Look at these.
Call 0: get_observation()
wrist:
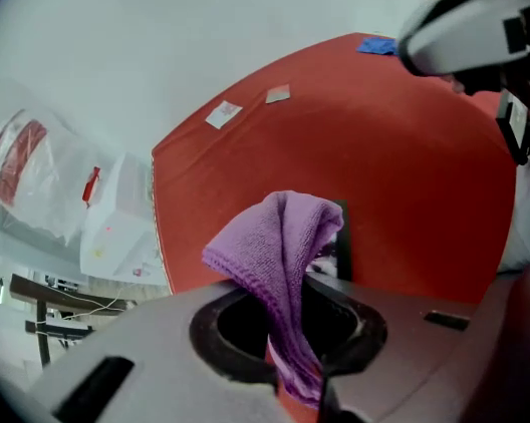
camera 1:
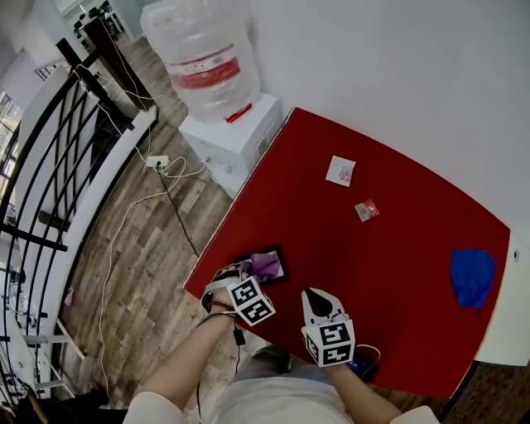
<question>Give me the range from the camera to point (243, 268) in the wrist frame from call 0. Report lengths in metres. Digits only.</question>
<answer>0.08</answer>
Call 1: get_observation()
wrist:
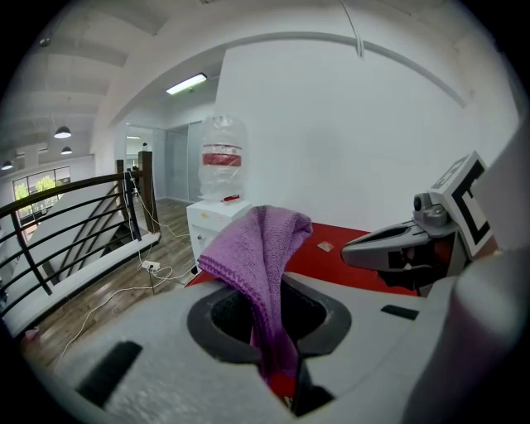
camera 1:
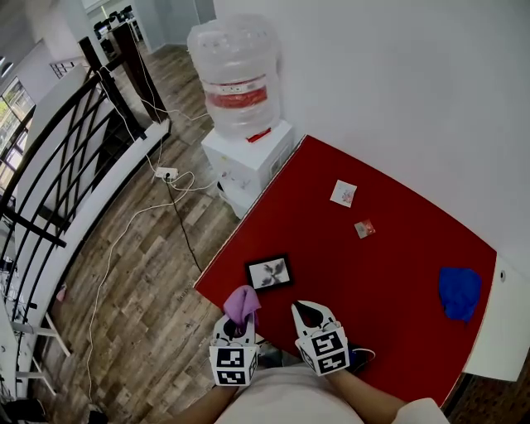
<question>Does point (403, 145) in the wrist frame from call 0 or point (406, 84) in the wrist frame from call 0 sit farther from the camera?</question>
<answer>point (406, 84) in the wrist frame from call 0</answer>
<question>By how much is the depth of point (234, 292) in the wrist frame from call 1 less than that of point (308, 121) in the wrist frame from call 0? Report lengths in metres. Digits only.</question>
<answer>0.17</answer>
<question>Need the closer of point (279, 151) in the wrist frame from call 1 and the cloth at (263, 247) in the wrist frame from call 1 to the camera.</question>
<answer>cloth at (263, 247) in the wrist frame from call 1</answer>
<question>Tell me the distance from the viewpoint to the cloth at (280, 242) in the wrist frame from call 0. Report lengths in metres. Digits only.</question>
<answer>0.10</answer>
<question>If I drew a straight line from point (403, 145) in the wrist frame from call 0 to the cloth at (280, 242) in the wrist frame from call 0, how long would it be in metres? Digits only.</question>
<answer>0.23</answer>
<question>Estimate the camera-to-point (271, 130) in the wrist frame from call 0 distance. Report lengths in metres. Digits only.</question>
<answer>0.27</answer>
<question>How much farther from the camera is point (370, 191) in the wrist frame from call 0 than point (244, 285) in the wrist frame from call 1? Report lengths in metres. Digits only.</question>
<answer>0.09</answer>
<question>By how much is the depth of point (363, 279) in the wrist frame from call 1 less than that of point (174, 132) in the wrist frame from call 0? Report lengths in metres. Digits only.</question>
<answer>0.12</answer>
